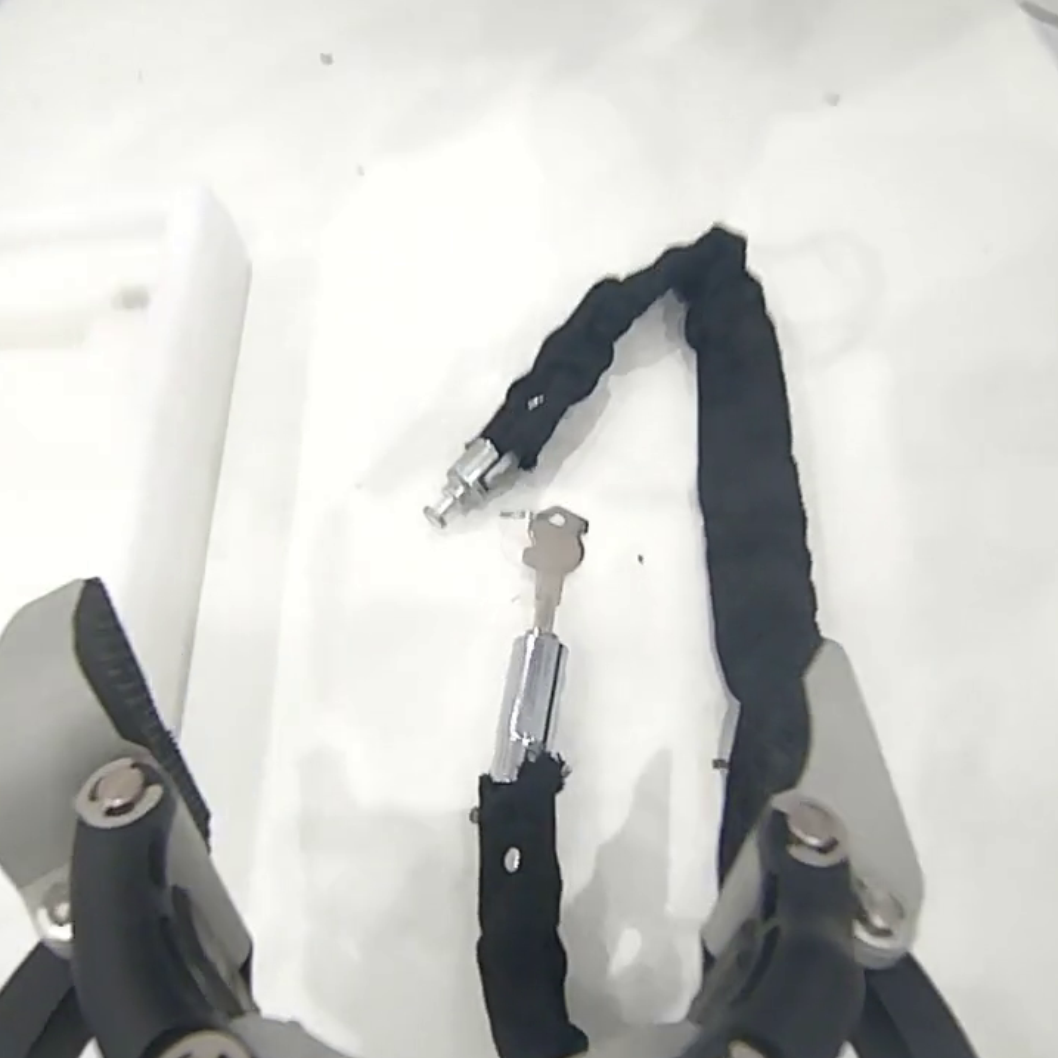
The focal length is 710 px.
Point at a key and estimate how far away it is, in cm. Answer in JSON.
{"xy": [554, 551], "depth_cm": 25.7}
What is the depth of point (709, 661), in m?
0.241
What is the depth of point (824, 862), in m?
0.078
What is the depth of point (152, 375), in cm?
25.9
